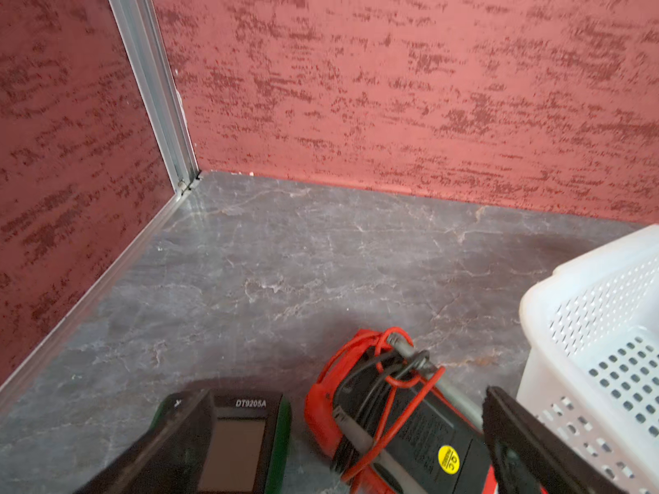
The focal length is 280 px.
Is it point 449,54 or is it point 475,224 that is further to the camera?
point 475,224

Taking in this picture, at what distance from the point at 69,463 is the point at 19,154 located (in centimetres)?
24.0

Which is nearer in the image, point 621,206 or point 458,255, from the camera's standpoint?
point 458,255

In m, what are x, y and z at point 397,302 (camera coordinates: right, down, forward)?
(0.072, 0.054, 0.286)

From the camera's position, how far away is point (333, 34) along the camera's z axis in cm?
34.0

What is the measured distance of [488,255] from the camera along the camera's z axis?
0.343 meters

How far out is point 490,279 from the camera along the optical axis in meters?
0.314

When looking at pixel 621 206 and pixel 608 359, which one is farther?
pixel 621 206

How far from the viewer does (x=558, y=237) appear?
37.7 cm

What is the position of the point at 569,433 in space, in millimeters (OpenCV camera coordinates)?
(142, 103, 155)

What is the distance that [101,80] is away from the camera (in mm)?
327

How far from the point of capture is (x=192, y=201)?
1.278ft

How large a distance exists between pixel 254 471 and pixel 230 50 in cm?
42.2

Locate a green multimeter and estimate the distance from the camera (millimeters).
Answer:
(235, 435), 176 millimeters

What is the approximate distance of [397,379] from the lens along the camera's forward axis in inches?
6.57

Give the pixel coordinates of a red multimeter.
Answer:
[403, 424]

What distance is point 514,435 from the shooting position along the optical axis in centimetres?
7.5

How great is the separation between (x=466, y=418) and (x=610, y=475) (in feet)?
0.240

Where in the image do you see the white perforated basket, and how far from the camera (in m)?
(638, 341), 0.263 m

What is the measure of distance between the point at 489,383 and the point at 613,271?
4.82 inches
